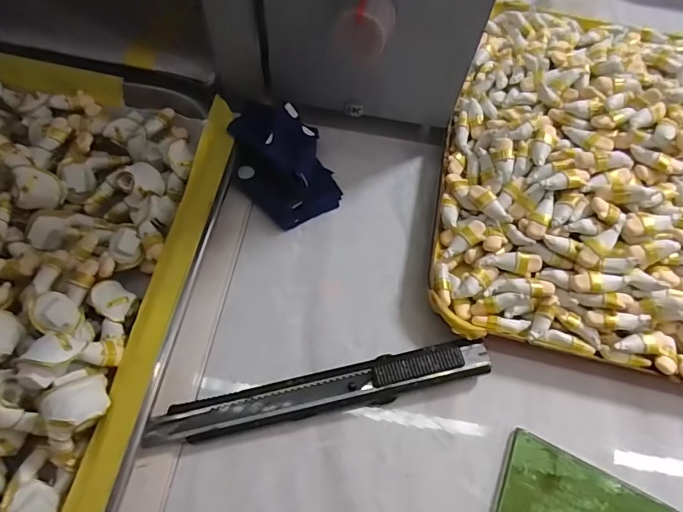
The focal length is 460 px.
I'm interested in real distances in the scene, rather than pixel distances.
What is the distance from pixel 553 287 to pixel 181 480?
0.161 meters

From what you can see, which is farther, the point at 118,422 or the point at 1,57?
the point at 1,57

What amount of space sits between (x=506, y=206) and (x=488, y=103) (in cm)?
5.7

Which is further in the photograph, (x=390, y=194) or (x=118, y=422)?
(x=390, y=194)

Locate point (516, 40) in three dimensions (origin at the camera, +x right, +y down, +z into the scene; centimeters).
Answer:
(9.4, -11.5, 24.3)

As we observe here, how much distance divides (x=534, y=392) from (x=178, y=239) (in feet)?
0.513

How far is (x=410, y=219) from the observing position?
21.6 cm

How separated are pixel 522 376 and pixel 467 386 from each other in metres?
0.024

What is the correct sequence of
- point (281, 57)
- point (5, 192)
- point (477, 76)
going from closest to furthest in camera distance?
1. point (5, 192)
2. point (281, 57)
3. point (477, 76)

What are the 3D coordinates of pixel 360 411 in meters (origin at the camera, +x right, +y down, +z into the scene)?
(0.007, 0.060, 0.176)

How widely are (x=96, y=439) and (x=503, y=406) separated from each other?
0.489ft

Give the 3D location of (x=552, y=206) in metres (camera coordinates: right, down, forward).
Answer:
(0.090, -0.021, 0.193)

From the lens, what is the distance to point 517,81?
22.7 centimetres

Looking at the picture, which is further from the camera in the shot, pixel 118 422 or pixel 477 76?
pixel 477 76

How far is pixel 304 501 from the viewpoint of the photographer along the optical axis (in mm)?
165

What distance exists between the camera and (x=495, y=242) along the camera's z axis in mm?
195

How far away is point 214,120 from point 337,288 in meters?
0.093

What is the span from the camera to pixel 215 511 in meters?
0.161

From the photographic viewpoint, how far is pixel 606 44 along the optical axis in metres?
0.244

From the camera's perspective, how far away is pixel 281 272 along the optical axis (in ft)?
0.659

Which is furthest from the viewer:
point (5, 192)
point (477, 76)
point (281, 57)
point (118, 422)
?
point (477, 76)

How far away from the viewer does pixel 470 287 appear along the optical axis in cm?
18.6

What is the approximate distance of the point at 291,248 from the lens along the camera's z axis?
20.7 cm
